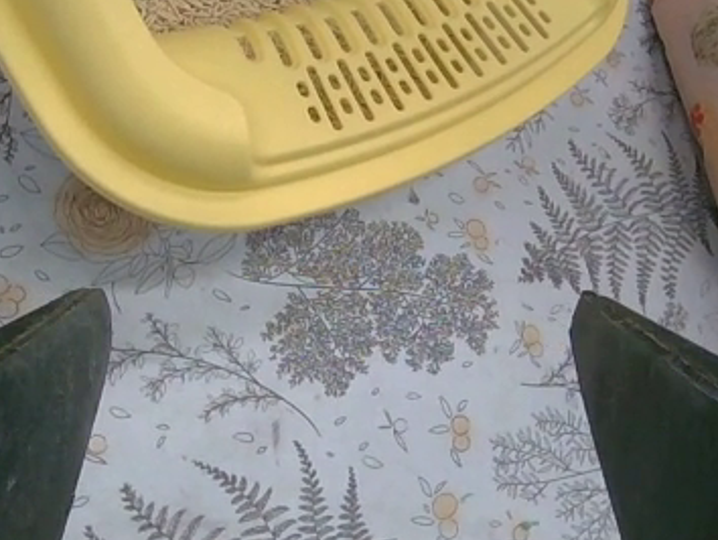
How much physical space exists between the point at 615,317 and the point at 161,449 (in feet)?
0.763

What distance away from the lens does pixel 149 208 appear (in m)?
0.250

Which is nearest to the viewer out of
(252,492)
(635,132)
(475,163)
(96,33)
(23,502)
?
(23,502)

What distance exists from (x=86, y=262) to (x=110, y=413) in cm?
6.0

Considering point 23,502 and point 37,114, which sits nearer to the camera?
point 23,502

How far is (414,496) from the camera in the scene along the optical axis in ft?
1.187

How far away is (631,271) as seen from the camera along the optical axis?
0.438 meters

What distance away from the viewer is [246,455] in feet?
1.092

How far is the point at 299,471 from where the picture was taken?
341mm

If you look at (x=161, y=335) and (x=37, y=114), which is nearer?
(x=37, y=114)

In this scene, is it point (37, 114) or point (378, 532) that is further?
point (378, 532)

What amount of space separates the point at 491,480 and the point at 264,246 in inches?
6.01

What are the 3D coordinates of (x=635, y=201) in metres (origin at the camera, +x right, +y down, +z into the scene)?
(0.156, -0.039, 0.449)

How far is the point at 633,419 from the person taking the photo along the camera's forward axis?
4.81 inches

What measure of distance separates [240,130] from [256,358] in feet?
0.415

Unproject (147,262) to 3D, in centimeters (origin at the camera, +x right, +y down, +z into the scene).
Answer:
(-8.7, -0.3, 32.8)

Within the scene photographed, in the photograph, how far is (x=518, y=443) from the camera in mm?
389

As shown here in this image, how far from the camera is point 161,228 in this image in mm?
333

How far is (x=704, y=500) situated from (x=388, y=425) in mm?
268

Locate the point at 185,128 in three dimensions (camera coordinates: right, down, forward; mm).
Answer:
(-53, -43, 239)

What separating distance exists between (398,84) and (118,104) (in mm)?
101

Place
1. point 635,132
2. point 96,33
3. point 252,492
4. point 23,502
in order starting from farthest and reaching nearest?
point 635,132, point 252,492, point 96,33, point 23,502

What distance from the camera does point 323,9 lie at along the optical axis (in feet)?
0.946
